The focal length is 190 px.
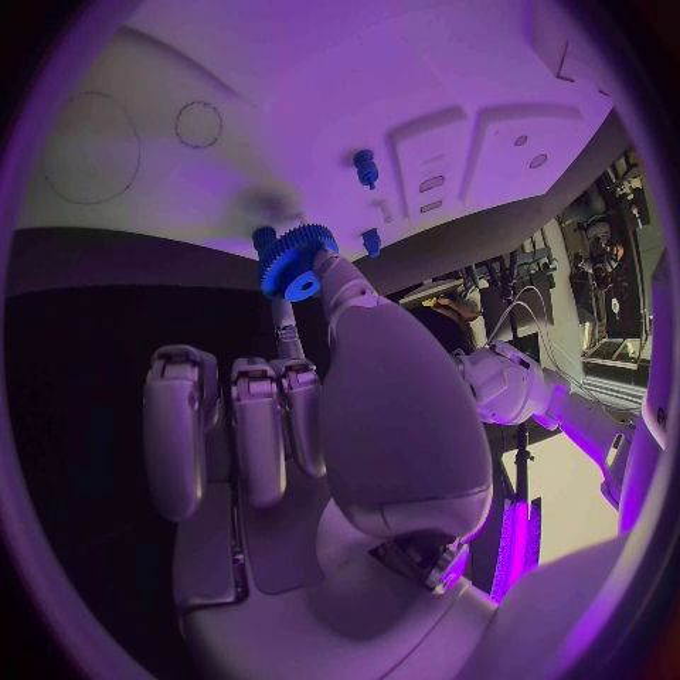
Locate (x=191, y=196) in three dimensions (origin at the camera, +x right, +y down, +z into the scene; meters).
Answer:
(-0.092, -0.074, 0.088)

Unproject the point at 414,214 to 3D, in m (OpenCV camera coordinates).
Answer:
(0.084, -0.108, 0.177)

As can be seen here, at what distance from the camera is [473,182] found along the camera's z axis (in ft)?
0.422

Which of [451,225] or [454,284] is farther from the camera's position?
[454,284]

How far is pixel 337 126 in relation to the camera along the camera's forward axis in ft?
0.269

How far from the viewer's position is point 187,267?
0.514 ft

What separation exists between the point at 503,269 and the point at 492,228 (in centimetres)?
51.3

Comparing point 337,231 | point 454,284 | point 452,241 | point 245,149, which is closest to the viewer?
point 245,149

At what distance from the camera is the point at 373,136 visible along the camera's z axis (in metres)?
0.092

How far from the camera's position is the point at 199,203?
0.096 metres

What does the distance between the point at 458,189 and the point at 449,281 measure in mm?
1504

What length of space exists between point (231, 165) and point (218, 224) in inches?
2.03

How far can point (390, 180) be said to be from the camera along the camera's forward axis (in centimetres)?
13.3

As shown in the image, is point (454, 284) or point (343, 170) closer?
point (343, 170)

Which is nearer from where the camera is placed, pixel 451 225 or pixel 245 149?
pixel 245 149

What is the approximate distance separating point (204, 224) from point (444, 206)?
0.231 metres

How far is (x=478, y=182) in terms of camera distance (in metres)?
0.128

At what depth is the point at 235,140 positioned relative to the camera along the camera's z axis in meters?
0.070

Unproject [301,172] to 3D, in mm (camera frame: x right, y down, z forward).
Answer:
(-23, -90, 107)

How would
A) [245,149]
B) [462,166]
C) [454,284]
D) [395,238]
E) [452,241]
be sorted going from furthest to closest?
1. [454,284]
2. [452,241]
3. [395,238]
4. [462,166]
5. [245,149]

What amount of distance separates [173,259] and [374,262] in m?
0.297

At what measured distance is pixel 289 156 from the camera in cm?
9.3

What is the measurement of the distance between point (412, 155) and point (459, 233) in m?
0.230
